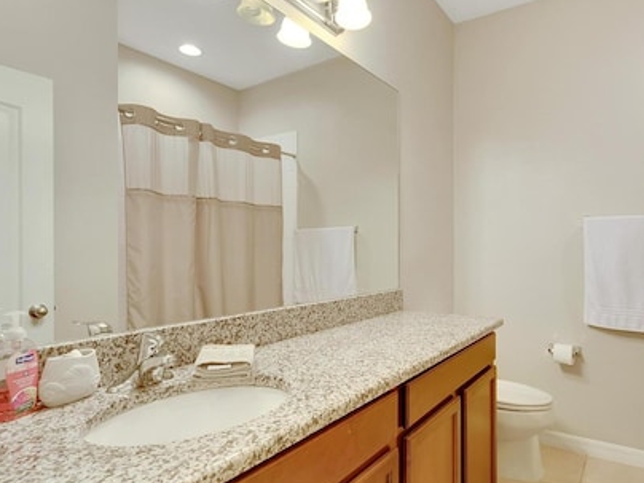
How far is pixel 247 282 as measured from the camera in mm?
1350

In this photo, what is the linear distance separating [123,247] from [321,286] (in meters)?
0.72

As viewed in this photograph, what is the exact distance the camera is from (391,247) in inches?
76.2

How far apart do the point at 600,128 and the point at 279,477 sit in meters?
2.25

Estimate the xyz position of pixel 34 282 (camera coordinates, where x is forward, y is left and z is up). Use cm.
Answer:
(96, 59, -9)

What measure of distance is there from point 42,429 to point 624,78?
2.63m

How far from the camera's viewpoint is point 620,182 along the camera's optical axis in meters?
1.90

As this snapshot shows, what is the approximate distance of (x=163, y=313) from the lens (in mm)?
1153

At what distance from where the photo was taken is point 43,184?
0.97m

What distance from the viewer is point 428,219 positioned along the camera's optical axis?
2.24m

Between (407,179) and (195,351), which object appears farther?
(407,179)

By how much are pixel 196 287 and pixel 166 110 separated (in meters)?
0.49

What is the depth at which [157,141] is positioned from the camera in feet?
3.82

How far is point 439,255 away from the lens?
234 centimetres

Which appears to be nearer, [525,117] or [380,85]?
[380,85]

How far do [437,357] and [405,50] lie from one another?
1.64 meters

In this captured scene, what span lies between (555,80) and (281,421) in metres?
2.34

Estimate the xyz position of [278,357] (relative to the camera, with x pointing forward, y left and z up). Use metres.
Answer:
(1.19, 0.11, -0.33)

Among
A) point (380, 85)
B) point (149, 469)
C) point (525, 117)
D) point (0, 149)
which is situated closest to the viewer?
point (149, 469)

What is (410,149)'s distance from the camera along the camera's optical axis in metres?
2.10

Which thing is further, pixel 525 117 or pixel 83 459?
pixel 525 117

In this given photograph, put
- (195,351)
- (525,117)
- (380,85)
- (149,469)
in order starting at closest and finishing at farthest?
1. (149,469)
2. (195,351)
3. (380,85)
4. (525,117)

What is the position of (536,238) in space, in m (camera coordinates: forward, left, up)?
(2.18, -1.25, 0.02)
